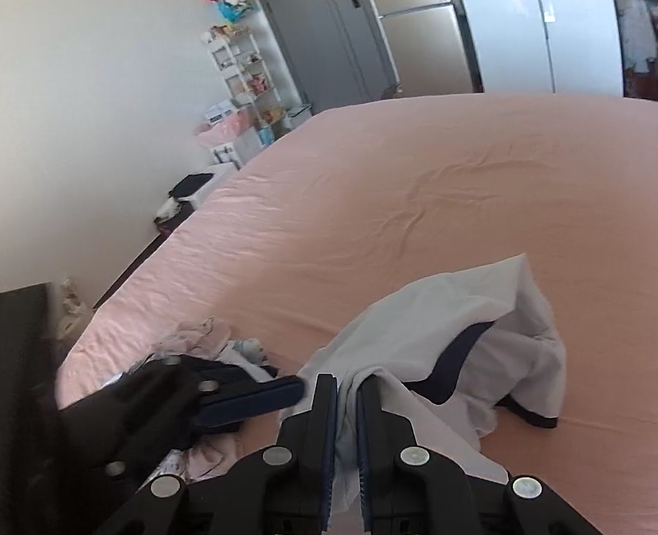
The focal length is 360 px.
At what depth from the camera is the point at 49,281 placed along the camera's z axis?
151.5 cm

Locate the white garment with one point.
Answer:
[474,352]

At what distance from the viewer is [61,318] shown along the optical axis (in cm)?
152.0

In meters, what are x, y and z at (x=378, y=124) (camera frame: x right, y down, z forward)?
(0.150, -0.453, 1.079)

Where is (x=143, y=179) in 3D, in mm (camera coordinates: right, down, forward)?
(-1099, -531, 1905)

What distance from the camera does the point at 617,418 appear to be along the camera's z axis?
0.261 meters

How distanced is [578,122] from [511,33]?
3.321 feet

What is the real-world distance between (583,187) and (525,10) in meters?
1.336

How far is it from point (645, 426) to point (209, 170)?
7.652 feet

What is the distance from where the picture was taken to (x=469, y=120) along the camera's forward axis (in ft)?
2.939

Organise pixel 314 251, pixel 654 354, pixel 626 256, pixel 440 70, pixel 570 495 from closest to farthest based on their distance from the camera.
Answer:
pixel 570 495 → pixel 654 354 → pixel 626 256 → pixel 314 251 → pixel 440 70

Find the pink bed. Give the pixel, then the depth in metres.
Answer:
(527,187), 0.593 metres

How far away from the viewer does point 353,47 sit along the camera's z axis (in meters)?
2.271

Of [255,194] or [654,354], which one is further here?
[255,194]

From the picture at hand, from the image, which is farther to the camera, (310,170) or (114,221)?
(114,221)

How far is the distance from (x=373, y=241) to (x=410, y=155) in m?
0.329

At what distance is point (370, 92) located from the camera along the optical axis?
248.8 centimetres

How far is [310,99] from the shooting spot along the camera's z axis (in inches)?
109.71

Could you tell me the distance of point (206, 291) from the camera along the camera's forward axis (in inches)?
27.68
